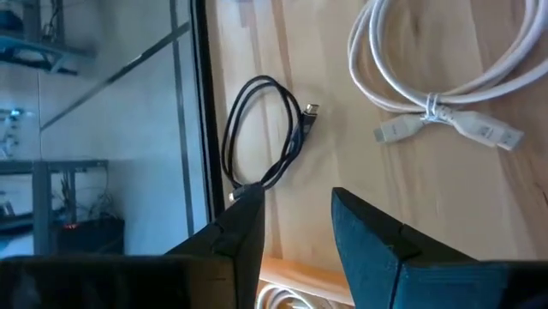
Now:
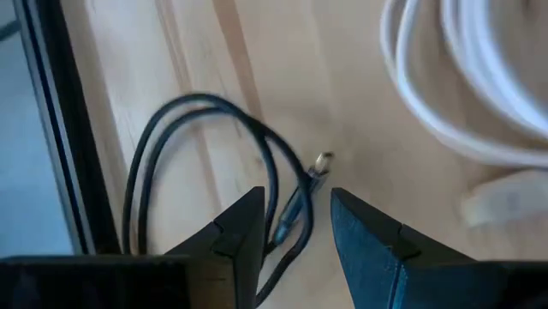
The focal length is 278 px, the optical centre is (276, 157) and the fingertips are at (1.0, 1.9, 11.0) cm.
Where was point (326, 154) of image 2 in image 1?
[314, 105]
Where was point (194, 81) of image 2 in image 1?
[263, 70]
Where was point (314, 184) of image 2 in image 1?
[306, 119]
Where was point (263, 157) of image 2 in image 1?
[288, 108]
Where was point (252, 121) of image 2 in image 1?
[282, 88]
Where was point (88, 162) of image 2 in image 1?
[210, 110]
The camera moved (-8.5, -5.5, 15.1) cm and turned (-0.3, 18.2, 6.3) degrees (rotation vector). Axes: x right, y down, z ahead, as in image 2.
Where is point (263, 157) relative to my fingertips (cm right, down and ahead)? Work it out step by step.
In image 1: (288, 108)
Lens distortion: small
Without the rotation = (288, 108) rotated by (0.3, -18.2, -6.3) degrees = (192, 108)
Disparity in x = 192 − 263 = -71 px
Pixels from centre = 192 − 276 = -84 px
Depth = (focal length × move right − pixels from centre × move ahead) ÷ disparity = (278 × (-8.5) − (-84) × 15.1) ÷ (-71) = (-2363 − (-1268.4)) ÷ (-71) = -1094.6 ÷ (-71) = 15.4 cm
Right of the camera = (x − centre x) × depth ÷ focal length = (263 − 276) × 15.4 ÷ 278 = -0.7 cm
Down from the camera = (y − centre y) × depth ÷ focal length = (157 − 157) × 15.4 ÷ 278 = 0.0 cm
Offset = (right, down, depth) − fingertips = (-0.7, 0.0, 15.4) − (1.0, 1.9, 11.0) = (-1.7, -1.9, 4.4) cm
Would the fingertips close on that exact spot? no
